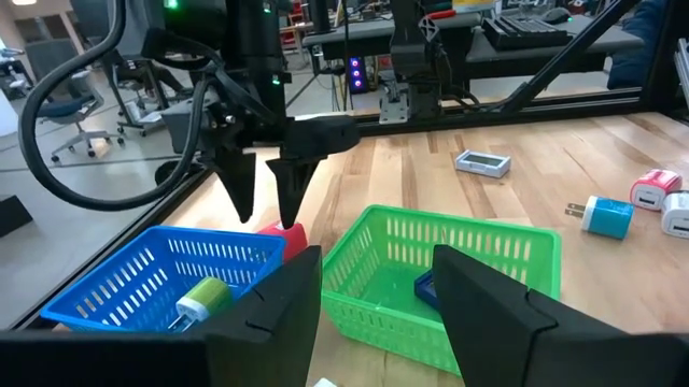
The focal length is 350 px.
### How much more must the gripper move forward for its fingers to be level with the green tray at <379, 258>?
About 7.1 in

